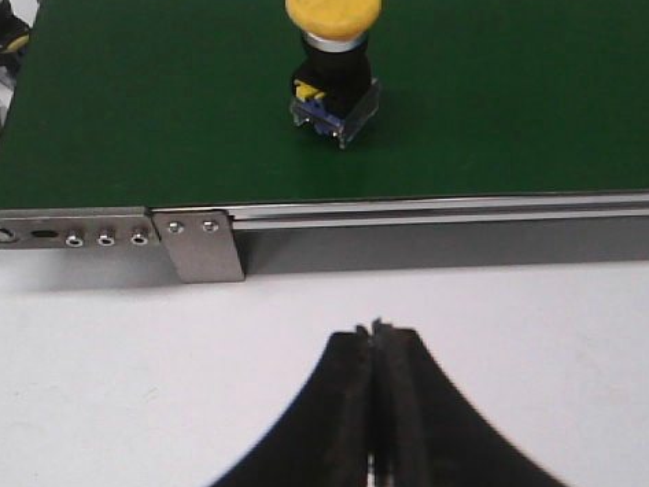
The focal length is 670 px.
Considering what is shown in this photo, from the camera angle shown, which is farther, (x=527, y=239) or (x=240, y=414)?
(x=527, y=239)

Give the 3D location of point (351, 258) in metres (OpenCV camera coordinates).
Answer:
(0.015, 0.008, 0.373)

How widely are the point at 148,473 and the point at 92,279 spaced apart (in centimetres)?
10.9

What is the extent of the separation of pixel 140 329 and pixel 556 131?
0.233 m

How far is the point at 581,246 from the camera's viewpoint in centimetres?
37.0

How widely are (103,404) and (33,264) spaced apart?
0.300 ft

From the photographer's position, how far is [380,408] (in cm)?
10.6

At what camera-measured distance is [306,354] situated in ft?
1.138

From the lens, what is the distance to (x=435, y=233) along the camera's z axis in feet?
1.242

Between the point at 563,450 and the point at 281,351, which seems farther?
the point at 281,351

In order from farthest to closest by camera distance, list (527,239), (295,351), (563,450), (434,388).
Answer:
(527,239) > (295,351) > (563,450) > (434,388)

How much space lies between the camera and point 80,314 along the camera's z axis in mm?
361

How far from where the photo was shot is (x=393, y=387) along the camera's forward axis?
0.316 feet

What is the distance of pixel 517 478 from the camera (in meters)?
0.071

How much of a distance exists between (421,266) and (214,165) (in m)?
0.126

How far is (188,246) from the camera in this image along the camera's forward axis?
1.090 ft

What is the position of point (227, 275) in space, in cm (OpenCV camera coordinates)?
(-5.1, 1.6, 35.9)

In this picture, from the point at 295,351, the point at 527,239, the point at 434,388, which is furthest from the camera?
the point at 527,239

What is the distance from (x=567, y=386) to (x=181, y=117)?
23.3cm

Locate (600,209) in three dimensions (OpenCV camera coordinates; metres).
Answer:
(0.131, -0.016, 0.314)

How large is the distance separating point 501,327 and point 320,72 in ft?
0.530

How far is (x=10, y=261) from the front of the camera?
1.239ft

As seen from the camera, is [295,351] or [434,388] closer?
[434,388]
